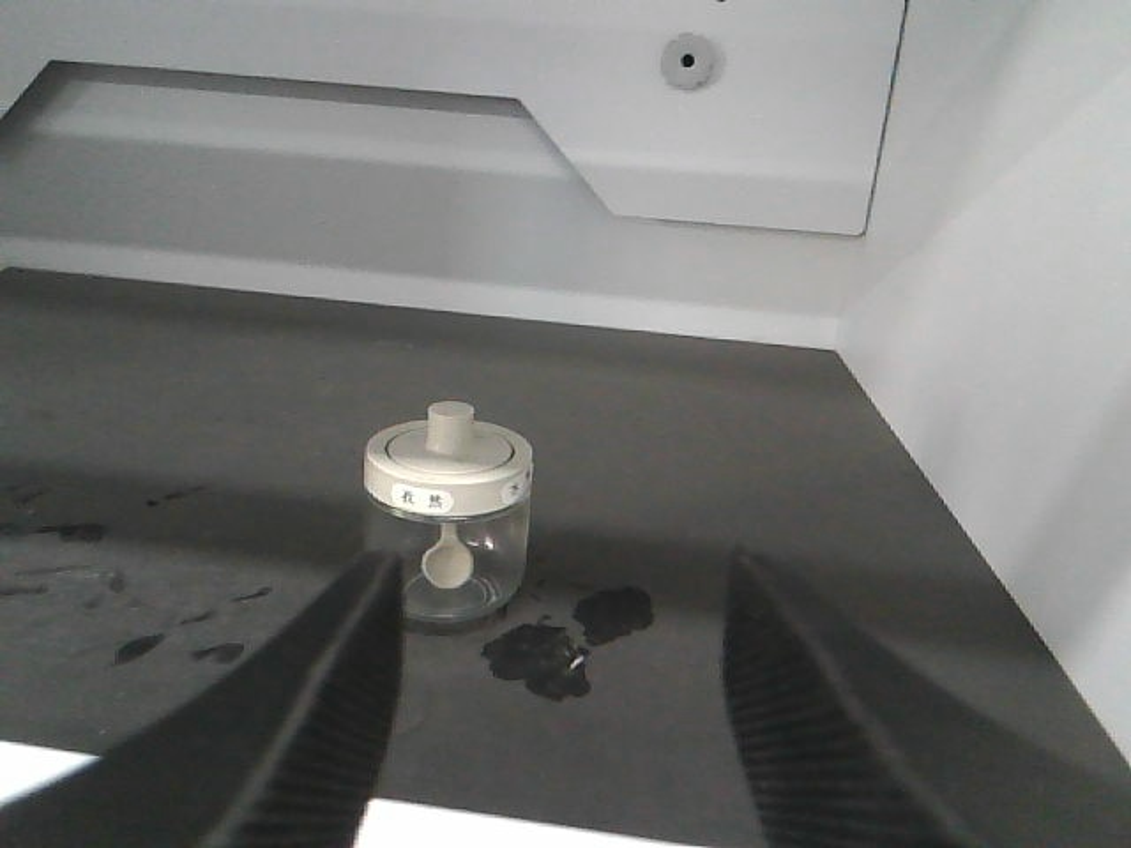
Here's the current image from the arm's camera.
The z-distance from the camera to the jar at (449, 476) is 0.391 m.
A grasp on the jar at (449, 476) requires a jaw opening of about 0.075 m.
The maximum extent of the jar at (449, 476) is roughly 0.107 m.
